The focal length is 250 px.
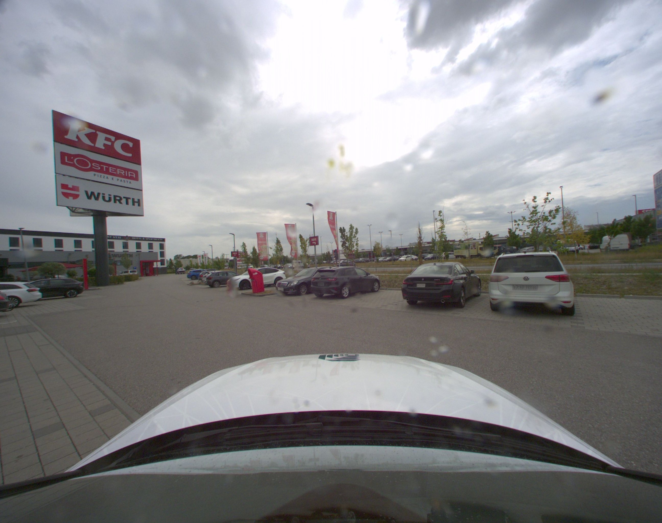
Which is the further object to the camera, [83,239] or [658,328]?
[83,239]

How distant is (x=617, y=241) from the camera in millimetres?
35095

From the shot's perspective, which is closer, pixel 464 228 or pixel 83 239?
pixel 464 228

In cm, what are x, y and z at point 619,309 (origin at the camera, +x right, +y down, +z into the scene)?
(743, 126, 648)

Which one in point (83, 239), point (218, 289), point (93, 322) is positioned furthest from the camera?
point (83, 239)

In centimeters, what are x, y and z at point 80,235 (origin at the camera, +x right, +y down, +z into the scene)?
(-8135, -764, 7891)

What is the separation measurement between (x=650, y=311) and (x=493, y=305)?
3446 millimetres

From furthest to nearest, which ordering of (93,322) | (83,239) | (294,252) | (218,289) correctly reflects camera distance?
(83,239) > (294,252) > (218,289) > (93,322)

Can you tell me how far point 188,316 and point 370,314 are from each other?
6.34 metres

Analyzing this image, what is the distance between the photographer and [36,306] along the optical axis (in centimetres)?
1464

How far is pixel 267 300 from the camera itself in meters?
12.0

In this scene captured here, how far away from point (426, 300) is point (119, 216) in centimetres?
4180

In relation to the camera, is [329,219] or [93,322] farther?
[329,219]

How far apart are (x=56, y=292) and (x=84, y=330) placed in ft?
56.8

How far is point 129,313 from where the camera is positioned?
9759mm

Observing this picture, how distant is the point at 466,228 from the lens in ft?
137

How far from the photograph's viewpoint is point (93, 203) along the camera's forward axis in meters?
29.8

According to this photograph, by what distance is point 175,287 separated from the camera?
2495 centimetres

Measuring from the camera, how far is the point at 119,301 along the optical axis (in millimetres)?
14757

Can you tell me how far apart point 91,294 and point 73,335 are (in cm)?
2127

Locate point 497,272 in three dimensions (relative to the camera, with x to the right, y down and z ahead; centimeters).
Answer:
(437, 34, 667)

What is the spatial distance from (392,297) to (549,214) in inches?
355

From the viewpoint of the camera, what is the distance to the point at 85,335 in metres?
6.49
